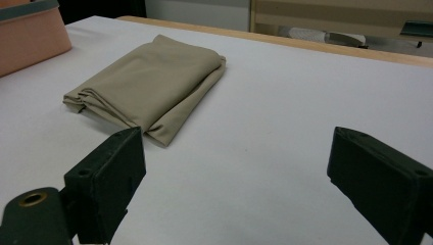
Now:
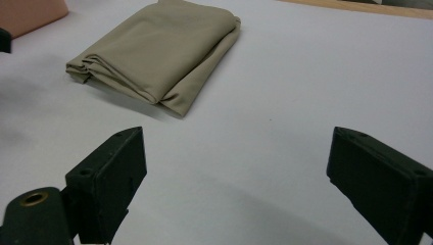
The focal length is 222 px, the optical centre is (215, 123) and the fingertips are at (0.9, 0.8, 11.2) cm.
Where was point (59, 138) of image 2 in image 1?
[50, 163]
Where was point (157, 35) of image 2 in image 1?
[149, 71]
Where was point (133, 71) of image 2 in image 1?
[123, 104]
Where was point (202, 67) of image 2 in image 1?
[187, 101]
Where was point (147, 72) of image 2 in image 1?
[136, 105]
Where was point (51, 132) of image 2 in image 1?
[43, 158]
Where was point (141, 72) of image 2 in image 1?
[130, 105]
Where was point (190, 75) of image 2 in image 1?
[175, 108]
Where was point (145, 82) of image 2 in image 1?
[133, 114]
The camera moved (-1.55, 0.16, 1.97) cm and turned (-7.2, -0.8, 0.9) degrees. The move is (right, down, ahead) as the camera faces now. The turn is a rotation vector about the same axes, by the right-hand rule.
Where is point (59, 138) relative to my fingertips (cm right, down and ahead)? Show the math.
In image 1: (50, 163)
Lens distortion: small
With the camera's turn undone = (50, 163) rotated by (7.2, 0.8, -0.9) degrees = (58, 137)
Shift in x = 58 − 59 = -1 px, too small to triangulate
Estimated depth ≈ 19.4 cm
Right of the camera = (x − centre x) × depth ÷ focal length = (59 − 215) × 19.4 ÷ 222 = -13.6 cm
Down from the camera = (y − centre y) × depth ÷ focal length = (138 − 123) × 19.4 ÷ 222 = 1.3 cm
Offset = (right, down, depth) − fingertips = (-13.6, 1.3, 19.4) − (0.9, 0.8, 11.2) = (-14.5, 0.5, 8.2) cm
Between the fingers? no
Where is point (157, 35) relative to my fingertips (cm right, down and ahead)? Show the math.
In image 1: (149, 71)
Lens distortion: small
With the camera's turn undone = (149, 71) rotated by (7.2, 0.8, -0.9) degrees = (149, 42)
Shift in x = 149 − 157 = -8 px, too small to triangulate
Estimated depth ≈ 24.9 cm
Right of the camera = (x − centre x) × depth ÷ focal length = (157 − 215) × 24.9 ÷ 222 = -6.5 cm
Down from the camera = (y − centre y) × depth ÷ focal length = (35 − 123) × 24.9 ÷ 222 = -9.9 cm
Offset = (right, down, depth) − fingertips = (-6.5, -9.9, 24.9) − (0.9, 0.8, 11.2) = (-7.4, -10.7, 13.7) cm
Between the fingers? no
